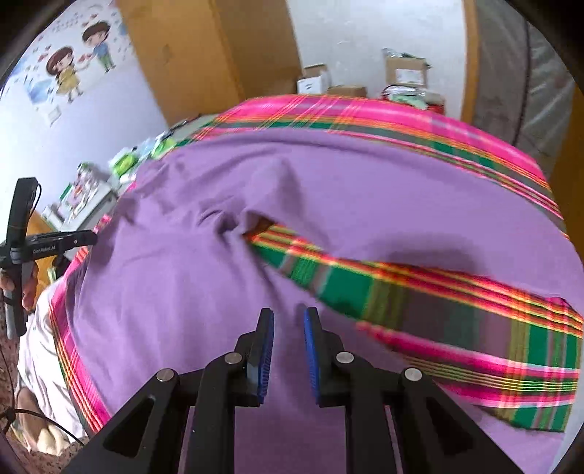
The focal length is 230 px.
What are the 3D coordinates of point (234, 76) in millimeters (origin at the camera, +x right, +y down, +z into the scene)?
(-242, -794, 730)

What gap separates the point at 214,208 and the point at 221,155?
0.437 feet

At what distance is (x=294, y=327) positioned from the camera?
0.145m

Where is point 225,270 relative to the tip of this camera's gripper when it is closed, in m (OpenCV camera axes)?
(-0.055, -0.024, 0.052)

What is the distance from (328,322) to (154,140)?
121.2 centimetres

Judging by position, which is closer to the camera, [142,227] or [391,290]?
[391,290]

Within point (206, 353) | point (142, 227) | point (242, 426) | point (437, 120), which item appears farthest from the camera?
point (437, 120)

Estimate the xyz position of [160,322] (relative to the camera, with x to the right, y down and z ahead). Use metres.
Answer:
(-0.116, 0.060, 0.171)

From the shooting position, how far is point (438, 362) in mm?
119

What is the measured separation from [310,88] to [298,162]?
113.2cm

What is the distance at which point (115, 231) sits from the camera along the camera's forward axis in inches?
10.19

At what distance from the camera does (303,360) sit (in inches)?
5.16

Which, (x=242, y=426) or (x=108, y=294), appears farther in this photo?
(x=108, y=294)

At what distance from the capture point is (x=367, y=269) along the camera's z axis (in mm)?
173

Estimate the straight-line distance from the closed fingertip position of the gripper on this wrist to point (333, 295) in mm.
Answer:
50

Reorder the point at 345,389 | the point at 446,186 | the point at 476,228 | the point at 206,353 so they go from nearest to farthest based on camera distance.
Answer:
the point at 345,389, the point at 206,353, the point at 476,228, the point at 446,186

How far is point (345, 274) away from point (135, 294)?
0.212m

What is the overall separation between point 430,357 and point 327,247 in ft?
0.398

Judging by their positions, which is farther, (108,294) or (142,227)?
(142,227)

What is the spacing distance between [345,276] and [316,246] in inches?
1.46

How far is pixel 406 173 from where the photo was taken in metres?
0.219

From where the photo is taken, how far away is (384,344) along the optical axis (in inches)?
5.42

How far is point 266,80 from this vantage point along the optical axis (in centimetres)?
87.8

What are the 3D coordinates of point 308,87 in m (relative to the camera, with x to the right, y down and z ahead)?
(0.106, -0.963, 1.015)

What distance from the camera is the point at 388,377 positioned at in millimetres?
68

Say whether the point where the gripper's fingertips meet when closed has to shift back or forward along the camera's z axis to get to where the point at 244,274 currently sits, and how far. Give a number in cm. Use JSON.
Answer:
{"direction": "forward", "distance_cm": 4.4}

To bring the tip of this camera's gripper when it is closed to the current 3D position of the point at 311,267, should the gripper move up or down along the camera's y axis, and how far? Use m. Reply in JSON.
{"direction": "up", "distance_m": 0.027}
